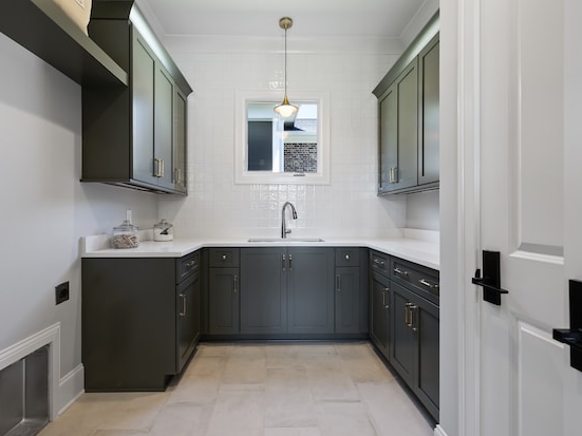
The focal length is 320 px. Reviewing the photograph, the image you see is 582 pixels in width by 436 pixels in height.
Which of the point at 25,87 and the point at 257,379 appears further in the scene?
the point at 257,379

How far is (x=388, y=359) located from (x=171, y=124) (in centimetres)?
260

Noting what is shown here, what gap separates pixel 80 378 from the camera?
6.57 ft

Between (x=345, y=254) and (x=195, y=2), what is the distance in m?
2.65

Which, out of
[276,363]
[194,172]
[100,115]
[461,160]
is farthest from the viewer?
[194,172]

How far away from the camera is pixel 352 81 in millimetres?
3497

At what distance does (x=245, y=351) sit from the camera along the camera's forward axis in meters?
2.74

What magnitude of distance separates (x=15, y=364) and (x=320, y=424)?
5.43 feet

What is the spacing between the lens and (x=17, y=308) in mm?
1525

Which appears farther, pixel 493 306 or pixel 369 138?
pixel 369 138

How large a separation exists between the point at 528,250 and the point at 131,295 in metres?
2.09

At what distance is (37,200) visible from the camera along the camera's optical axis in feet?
5.36

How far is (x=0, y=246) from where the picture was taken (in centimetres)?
142

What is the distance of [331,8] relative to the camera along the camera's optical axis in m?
2.96

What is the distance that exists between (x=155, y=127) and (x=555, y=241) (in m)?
2.42

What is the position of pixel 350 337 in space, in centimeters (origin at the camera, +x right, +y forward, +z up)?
(53, 296, -109)

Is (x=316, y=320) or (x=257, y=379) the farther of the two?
(x=316, y=320)

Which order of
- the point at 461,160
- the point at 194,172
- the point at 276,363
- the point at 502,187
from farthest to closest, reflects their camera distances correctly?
1. the point at 194,172
2. the point at 276,363
3. the point at 461,160
4. the point at 502,187

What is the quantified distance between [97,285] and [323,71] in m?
2.97

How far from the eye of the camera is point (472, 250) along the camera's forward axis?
4.16 ft

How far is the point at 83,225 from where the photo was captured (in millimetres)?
2032

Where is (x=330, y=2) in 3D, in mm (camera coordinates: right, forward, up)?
(342, 2867, 1923)

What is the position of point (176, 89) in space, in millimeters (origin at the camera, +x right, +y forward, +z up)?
(-1061, 2902, 1192)
